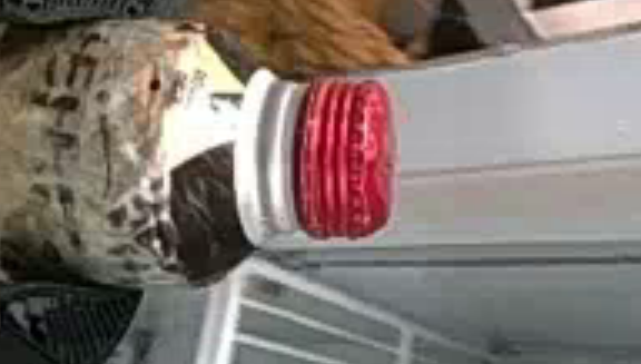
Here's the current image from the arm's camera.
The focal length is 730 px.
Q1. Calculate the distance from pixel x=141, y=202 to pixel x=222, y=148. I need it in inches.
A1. 0.7 in

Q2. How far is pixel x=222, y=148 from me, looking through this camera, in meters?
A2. 0.148 m

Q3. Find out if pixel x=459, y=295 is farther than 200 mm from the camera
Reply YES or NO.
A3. YES

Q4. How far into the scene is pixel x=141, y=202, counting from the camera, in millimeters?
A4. 144 mm

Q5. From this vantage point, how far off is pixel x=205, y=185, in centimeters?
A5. 14.7 cm

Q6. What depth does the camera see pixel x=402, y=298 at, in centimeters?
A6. 41.8 cm

